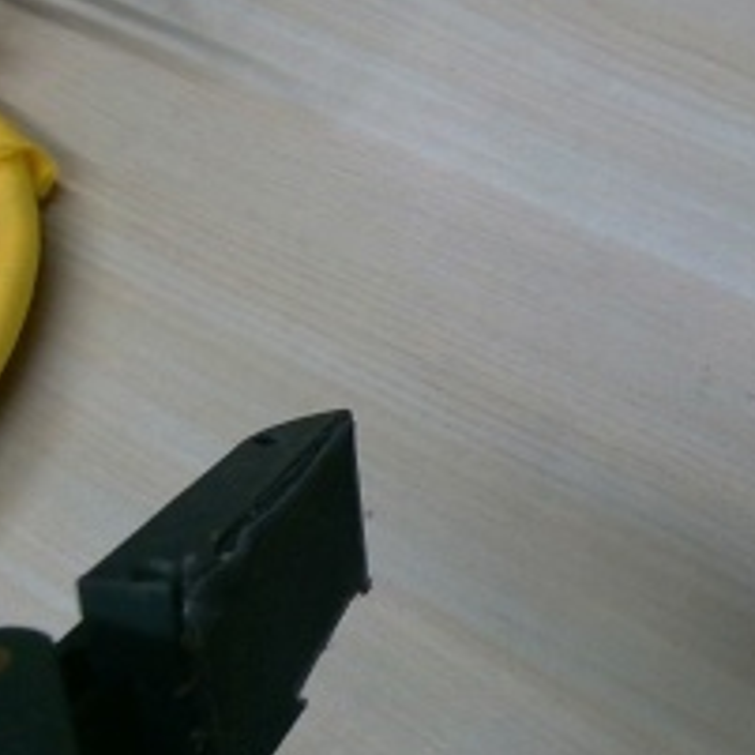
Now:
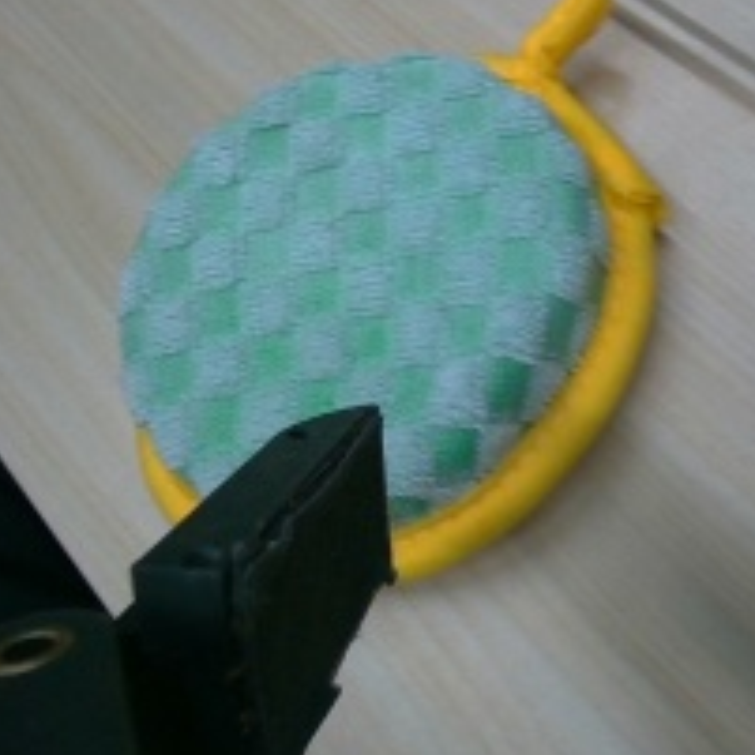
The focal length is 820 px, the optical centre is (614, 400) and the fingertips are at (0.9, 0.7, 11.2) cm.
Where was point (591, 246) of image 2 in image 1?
out of view
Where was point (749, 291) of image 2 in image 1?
[150, 219]
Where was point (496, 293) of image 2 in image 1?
out of view
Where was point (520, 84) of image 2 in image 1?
out of view
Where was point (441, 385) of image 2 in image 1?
out of view
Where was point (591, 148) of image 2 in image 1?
out of view
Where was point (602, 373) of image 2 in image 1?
out of view
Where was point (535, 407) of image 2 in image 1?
out of view
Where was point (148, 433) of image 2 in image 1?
out of view
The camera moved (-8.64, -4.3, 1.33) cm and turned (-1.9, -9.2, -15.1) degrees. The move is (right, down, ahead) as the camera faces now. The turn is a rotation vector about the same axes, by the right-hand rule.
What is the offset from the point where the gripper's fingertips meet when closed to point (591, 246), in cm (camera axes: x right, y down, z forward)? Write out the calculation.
In image 1: out of view, so can't triangulate
Depth by eye ~ 15.9 cm
Right of the camera = (x - centre x) * depth / focal length = (591 - 614) * 15.9 / 820 = -0.4 cm
Down from the camera = (y - centre y) * depth / focal length = (246 - 400) * 15.9 / 820 = -3.0 cm
From the fingertips = (right, down, depth) - fingertips = (-0.4, -3.0, 15.9) - (0.9, 0.7, 11.2) = (-1.3, -3.7, 4.7) cm
Between the fingers? no
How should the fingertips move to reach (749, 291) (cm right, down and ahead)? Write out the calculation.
In image 1: (150, 219)
Lens distortion: small
Corrected for the turn = (150, 219) rotated by (1.9, 9.2, 15.1) degrees = (367, 112)
Shift in x = 367 - 749 = -382 px
Pixels from centre = 367 - 614 = -247 px
Depth = (focal length * move right - pixels from centre * move ahead) / shift = (820 * (-8.64) - (-247) * 1.33) / (-382) = (-7084.8 - (-328.51)) / (-382) = -6756.29 / (-382) = 17.7 cm
Right of the camera = (x - centre x) * depth / focal length = (749 - 614) * 17.7 / 820 = 2.9 cm
Down from the camera = (y - centre y) * depth / focal length = (291 - 400) * 17.7 / 820 = -2.4 cm
From the fingertips = (right, down, depth) - fingertips = (2.9, -2.4, 17.7) - (0.9, 0.7, 11.2) = (2.0, -3.1, 6.5) cm
Between the fingers? no
